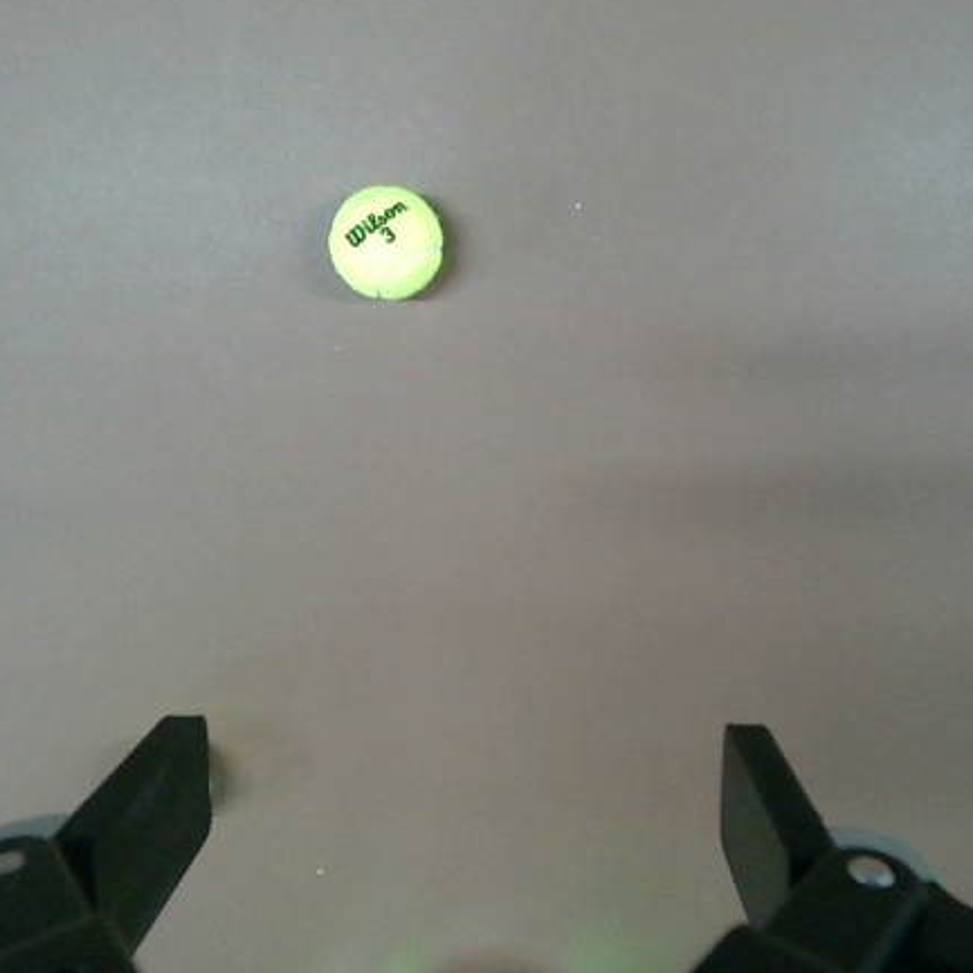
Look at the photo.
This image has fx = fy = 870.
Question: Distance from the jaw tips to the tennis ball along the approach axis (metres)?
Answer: 0.358

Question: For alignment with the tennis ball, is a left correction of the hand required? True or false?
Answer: True

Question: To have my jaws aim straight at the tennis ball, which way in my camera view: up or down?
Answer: up

